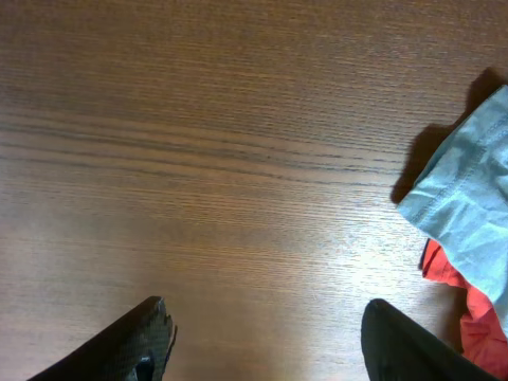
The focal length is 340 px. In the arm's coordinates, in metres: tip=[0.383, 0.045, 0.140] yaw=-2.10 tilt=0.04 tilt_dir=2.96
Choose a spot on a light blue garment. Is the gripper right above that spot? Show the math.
Light blue garment: pixel (494, 201)
Spot straight below the gripper: (263, 142)
Offset right in the picture: about 0.143 m
Offset up in the picture: about -0.027 m
Picture right, in the arm's axes = (cos(yaw), sin(yaw)) = (cos(-2.10), sin(-2.10)) = (-0.505, -0.863)
Picture up, in the arm's axes = (-sin(yaw), cos(yaw)) = (0.863, -0.505)
Move = offset right * picture right + offset up * picture up = 0.143 * (-0.505, -0.863) + (-0.027) * (0.863, -0.505) = (-0.096, -0.110) m
Target = tip + move = (0.383, 0.045) + (-0.096, -0.110) = (0.287, -0.065) m
Distance to move = sqrt((-0.096)^2 + (-0.110)^2) = 0.146 m
Lined up (within 0.02 m)? 0.146 >= 0.02, so no
